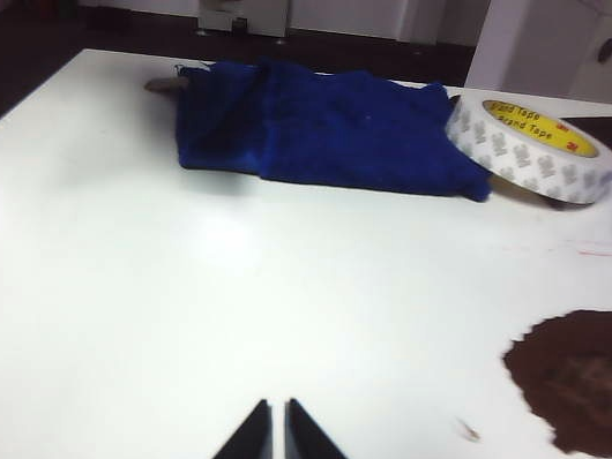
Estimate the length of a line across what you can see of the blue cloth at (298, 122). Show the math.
True size ≈ 19.9 cm
Opposite edges: (178, 108), (448, 141)
Apparent size = √((448 - 178)² + (141 - 108)²) = 272 px
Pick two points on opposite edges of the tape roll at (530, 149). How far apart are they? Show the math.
True size ≈ 10.9 cm
Opposite edges: (450, 117), (610, 181)
Apparent size = √((610 - 450)² + (181 - 117)²) = 172 px
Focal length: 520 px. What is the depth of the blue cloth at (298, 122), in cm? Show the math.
Depth = focal length × true size / apparent size = 520 × 19.9 / 272 = 38.0 cm
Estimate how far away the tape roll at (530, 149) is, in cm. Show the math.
Depth = focal length × true size / apparent size = 520 × 10.9 / 172 = 33.0 cm
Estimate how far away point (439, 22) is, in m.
2.852
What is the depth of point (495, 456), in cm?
19.4
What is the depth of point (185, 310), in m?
0.234
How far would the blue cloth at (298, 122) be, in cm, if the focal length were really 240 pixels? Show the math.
Depth = focal length × true size / apparent size = 240 × 19.9 / 272 = 17.6 cm
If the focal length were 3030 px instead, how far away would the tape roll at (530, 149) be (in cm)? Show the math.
Depth = focal length × true size / apparent size = 3030 × 10.9 / 172 = 192.0 cm
